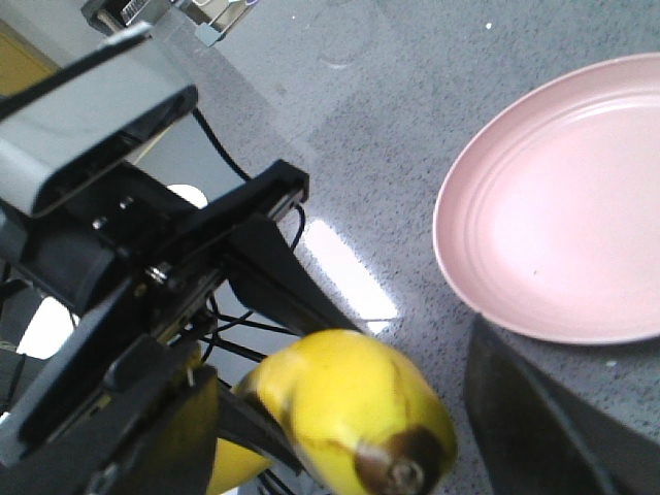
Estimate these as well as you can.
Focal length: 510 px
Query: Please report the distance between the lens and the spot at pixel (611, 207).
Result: 29.8 cm
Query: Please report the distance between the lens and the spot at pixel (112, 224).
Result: 18.3 cm
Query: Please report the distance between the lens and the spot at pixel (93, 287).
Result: 18.2 cm
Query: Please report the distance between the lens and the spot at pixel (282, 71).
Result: 72.5 cm
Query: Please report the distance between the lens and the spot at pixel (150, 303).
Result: 19.7 cm
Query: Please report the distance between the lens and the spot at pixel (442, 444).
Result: 9.9 cm
